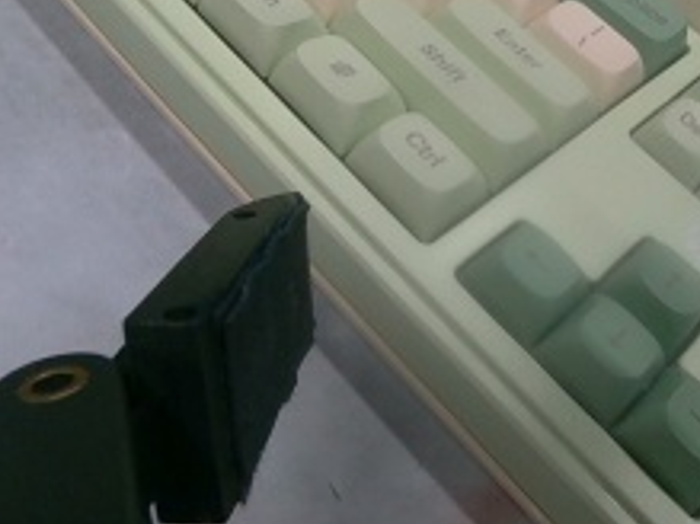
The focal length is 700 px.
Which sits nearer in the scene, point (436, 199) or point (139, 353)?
point (139, 353)

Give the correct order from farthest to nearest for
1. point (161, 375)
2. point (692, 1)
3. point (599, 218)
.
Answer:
point (692, 1), point (599, 218), point (161, 375)

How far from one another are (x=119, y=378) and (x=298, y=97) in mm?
78

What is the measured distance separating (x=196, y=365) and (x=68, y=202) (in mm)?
86

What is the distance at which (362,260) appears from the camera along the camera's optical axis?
125mm

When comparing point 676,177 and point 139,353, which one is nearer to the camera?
point 139,353

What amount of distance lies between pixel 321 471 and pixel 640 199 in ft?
0.27

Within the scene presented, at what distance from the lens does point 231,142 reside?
138 millimetres

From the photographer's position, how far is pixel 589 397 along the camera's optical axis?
4.45 inches

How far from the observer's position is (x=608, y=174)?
139 millimetres

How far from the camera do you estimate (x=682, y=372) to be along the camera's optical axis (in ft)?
0.38

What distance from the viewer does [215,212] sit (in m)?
0.15

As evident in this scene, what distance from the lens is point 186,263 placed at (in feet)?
0.27

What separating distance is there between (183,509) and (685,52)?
15.4 centimetres

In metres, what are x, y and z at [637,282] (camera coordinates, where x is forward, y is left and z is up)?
(0.120, -0.052, -0.004)

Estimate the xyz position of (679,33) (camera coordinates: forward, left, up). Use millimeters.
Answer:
(153, -78, 55)

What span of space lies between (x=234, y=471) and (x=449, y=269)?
2.39 inches

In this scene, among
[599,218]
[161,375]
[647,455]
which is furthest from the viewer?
[599,218]

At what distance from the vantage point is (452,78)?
0.451ft

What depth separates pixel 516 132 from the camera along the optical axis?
13.2 centimetres

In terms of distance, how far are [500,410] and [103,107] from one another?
0.342 ft

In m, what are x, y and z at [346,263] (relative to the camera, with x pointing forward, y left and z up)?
(0.128, 0.000, 0.000)

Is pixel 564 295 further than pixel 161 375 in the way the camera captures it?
Yes
